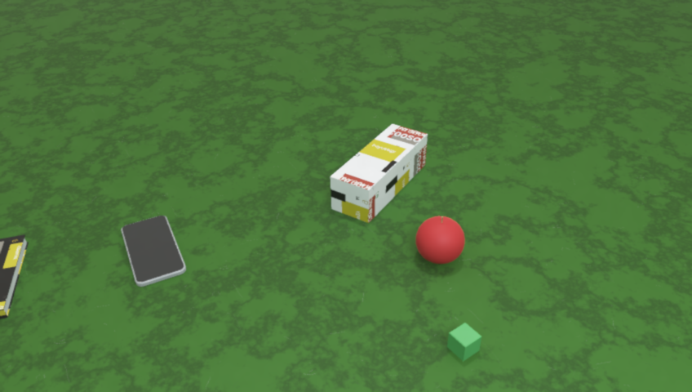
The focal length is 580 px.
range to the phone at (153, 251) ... 87 centimeters
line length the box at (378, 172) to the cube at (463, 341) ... 33 centimeters
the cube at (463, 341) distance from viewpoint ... 69 centimeters
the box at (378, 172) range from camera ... 92 centimeters
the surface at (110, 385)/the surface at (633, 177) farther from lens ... the surface at (633, 177)
